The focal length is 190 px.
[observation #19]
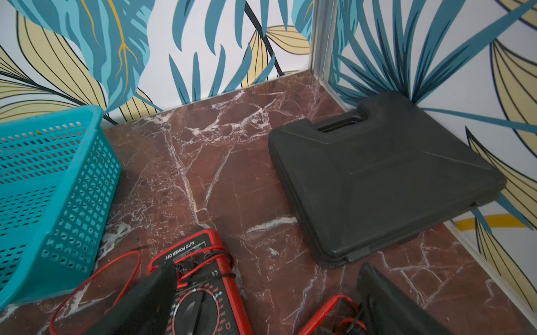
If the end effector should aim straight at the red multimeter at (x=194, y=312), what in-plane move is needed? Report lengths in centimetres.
Left by 7.1 cm / down by 12.1 cm
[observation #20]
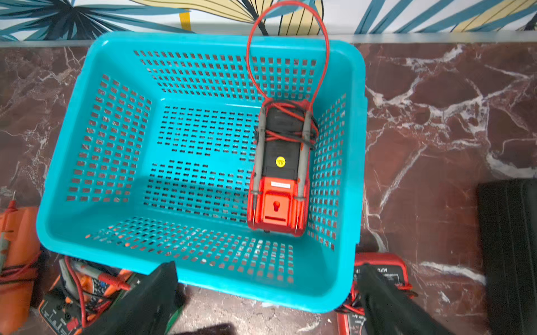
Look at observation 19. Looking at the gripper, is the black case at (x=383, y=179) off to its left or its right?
Right
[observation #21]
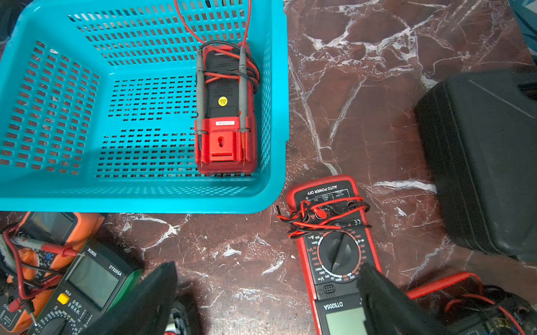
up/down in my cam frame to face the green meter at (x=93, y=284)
Down
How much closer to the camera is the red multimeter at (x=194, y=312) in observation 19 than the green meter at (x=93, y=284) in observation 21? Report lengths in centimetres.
5.4 cm
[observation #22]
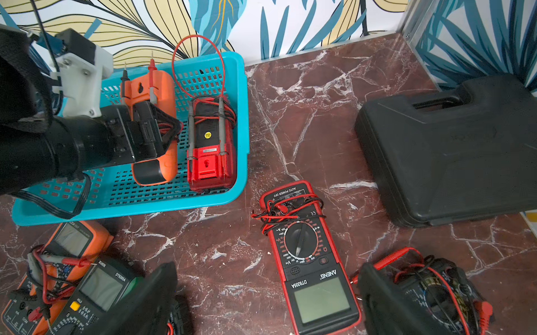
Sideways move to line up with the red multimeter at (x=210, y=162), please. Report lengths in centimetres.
Left by 9.2 cm
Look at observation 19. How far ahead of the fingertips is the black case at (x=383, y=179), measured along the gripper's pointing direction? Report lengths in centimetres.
13.1 cm
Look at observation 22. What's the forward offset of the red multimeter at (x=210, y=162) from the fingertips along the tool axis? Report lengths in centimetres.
22.2 cm
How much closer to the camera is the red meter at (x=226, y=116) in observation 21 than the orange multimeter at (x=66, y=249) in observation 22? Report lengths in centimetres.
5.9 cm
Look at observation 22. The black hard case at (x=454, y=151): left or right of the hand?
Right
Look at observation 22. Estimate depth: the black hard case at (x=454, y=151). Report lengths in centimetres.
25.6 cm
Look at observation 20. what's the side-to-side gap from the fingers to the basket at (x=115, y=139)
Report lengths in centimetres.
Left by 22.3 cm
